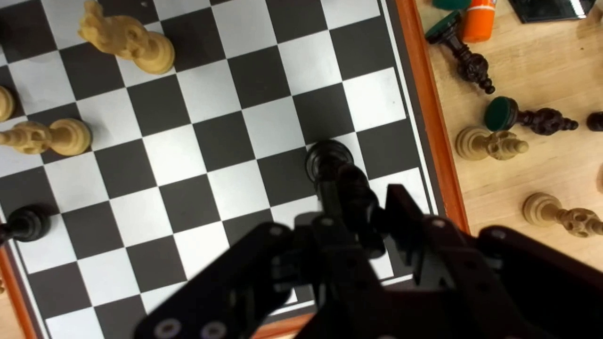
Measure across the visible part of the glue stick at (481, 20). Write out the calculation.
True size ≈ 2.0 cm
Edges: (465, 18), (493, 23)
Size in the image = sqrt((493 - 465)^2 + (23 - 18)^2) = 28 px
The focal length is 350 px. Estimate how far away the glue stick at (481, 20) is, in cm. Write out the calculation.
Depth = focal length * true size / size in the image = 350 * 2.0 / 28 = 25.0 cm
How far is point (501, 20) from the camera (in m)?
0.275
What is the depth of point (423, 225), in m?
0.129
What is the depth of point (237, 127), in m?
0.264
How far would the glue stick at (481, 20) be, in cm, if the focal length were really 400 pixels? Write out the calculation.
Depth = focal length * true size / size in the image = 400 * 2.0 / 28 = 28.6 cm
